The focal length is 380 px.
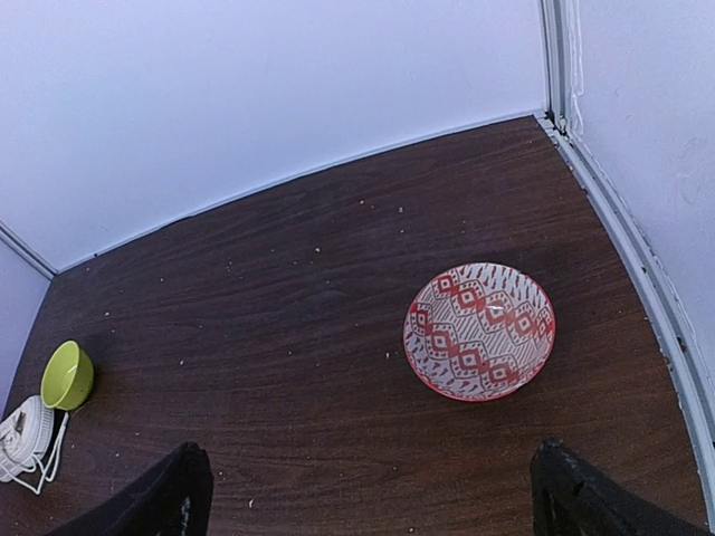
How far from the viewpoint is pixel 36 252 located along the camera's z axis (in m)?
0.719

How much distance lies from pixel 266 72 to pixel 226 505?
1.729 feet

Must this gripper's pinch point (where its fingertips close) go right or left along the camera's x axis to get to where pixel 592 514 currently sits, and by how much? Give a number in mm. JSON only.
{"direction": "right", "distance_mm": 48}

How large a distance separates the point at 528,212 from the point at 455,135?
18.3 centimetres

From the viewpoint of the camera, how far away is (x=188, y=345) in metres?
0.441

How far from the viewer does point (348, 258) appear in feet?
1.437

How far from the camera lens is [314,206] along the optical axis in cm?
51.6

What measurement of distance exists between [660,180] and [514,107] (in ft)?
0.867

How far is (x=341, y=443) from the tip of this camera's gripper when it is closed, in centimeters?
24.2

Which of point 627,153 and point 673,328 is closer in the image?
point 673,328

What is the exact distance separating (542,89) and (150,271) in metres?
0.689

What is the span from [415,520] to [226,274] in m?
0.384

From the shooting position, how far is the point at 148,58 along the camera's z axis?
42.8 cm

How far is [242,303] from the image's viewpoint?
0.452 metres

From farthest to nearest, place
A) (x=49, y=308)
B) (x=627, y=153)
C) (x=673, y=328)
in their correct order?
1. (x=49, y=308)
2. (x=627, y=153)
3. (x=673, y=328)

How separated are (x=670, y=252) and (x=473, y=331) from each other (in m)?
0.235

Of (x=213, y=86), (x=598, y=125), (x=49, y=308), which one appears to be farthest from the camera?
(x=49, y=308)

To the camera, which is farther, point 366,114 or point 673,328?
point 366,114

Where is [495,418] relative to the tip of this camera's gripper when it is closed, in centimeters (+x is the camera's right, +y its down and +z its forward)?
(10.7, 7.0, 18.8)

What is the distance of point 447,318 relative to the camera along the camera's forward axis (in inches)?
12.81

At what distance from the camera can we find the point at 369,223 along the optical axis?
46.1 centimetres

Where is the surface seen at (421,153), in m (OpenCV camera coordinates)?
(0.082, -0.157, 0.510)

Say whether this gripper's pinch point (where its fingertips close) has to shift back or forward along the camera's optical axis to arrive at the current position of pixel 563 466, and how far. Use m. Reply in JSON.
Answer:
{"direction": "back", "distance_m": 0.018}

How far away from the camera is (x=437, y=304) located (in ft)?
1.046

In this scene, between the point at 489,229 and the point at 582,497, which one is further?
the point at 489,229

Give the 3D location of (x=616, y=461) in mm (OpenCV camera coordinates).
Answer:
(196, 152, 221)

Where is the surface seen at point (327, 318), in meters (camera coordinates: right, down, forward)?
(-0.037, 0.056, 0.396)
